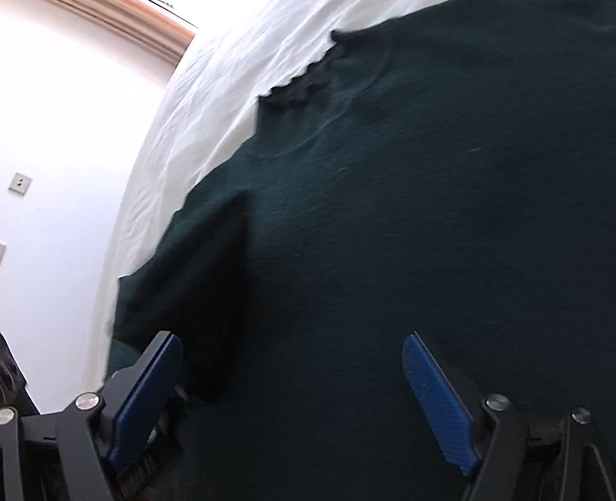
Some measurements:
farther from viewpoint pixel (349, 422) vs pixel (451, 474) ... pixel (349, 422)
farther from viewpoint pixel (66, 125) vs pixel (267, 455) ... pixel (66, 125)
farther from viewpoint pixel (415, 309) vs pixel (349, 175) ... pixel (349, 175)
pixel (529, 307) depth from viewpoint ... 11.3 centimeters
